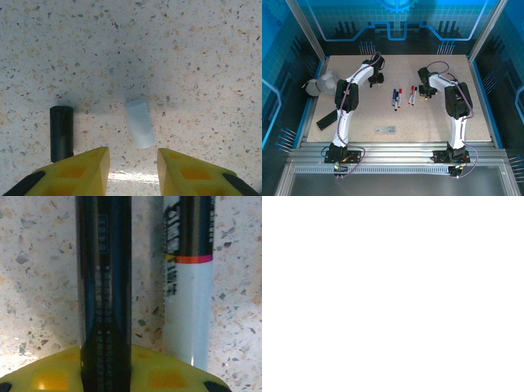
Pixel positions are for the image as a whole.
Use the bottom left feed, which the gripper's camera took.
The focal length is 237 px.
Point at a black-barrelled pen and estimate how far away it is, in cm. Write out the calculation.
Pixel: (102, 261)
Edge pixels: (78, 266), (131, 266)
Span in the image = 131 − 78 = 53 px
Physical span ≈ 1.3 cm
Distance = focal length × physical span ÷ span in the image = 237 × 1.3 ÷ 53 = 5.8 cm
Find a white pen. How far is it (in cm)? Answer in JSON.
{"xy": [188, 285], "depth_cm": 7.4}
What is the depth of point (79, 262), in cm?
6.0
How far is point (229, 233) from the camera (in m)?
0.086
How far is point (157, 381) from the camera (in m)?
0.069
